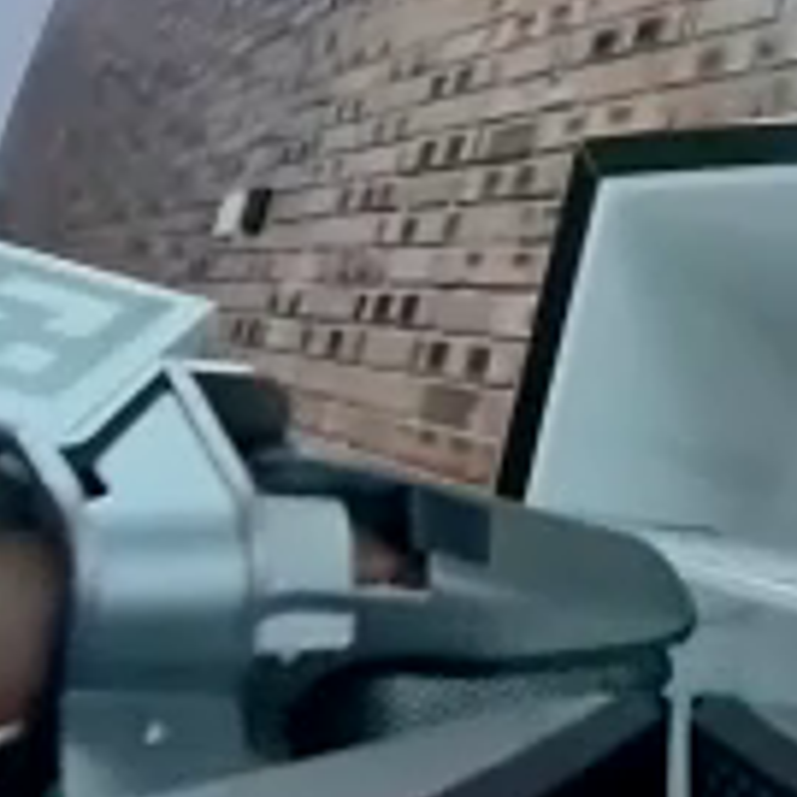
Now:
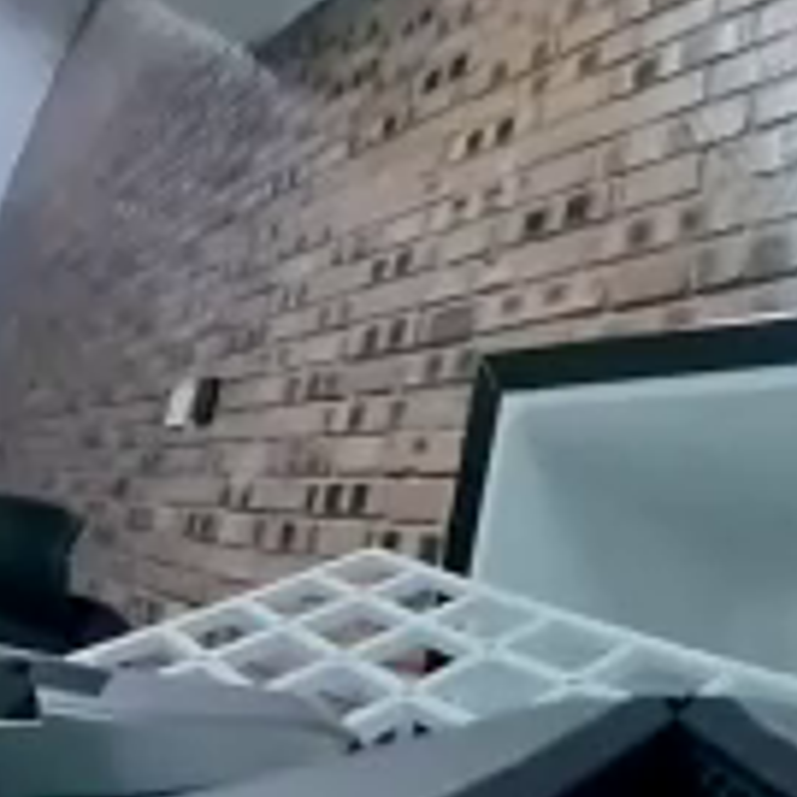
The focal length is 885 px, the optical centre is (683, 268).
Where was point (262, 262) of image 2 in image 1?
[317, 75]
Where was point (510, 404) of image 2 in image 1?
[609, 190]
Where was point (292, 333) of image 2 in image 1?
[346, 145]
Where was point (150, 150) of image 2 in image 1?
out of view
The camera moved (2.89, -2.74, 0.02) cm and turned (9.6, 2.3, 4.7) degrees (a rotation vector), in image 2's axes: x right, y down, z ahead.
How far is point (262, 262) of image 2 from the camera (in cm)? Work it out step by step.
In image 1: (317, 75)
Lens distortion: too large to triangulate
Estimated depth: about 169.1 cm
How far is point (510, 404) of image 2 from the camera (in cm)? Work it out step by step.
In image 1: (609, 190)
Lens distortion: small
Corrected for the turn = (609, 190) rotated by (-9.6, -2.3, -4.7) degrees = (573, 346)
Parallax in x = 573 - 510 = 63 px
Pixels from centre = 573 - 683 = -110 px
Depth = (focal length * move right - pixels from centre * move ahead) / parallax = (885 * 2.89 - (-110) * 0.02) / 63 = (2557.65 - (-2.2)) / 63 = 2559.85 / 63 = 40.6 cm
